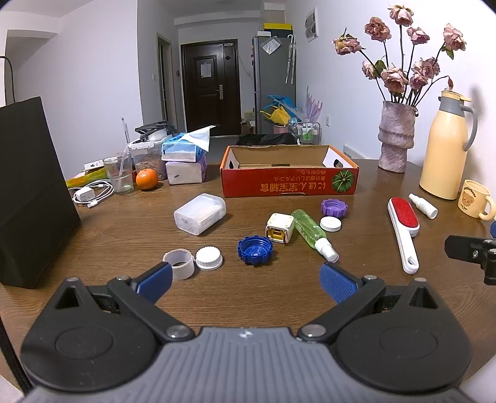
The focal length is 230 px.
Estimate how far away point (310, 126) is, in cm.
202.9
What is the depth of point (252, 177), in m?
0.519
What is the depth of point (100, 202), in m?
0.563
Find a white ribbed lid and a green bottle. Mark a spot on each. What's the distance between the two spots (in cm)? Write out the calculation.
White ribbed lid: at (209, 258), depth ≈ 33.9 cm
Green bottle: at (310, 231), depth ≈ 37.0 cm
Gap in the image plane ≈ 16.5 cm
Depth gap = 37.0 - 33.9 = 3.1 cm
Distance = √(gap in the image plane² + depth gap²) = √(16.5² + 3.1²) = 16.8 cm
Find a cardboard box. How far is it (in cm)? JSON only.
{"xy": [269, 170], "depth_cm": 51.1}
